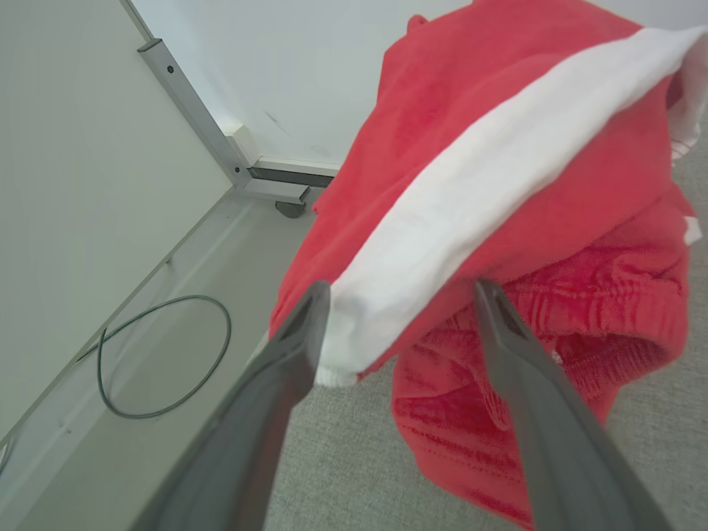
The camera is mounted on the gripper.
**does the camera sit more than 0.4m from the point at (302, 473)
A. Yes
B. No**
B

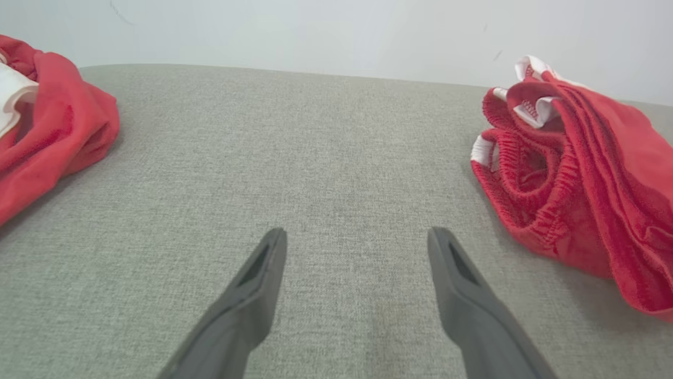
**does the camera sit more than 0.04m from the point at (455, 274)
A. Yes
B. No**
A

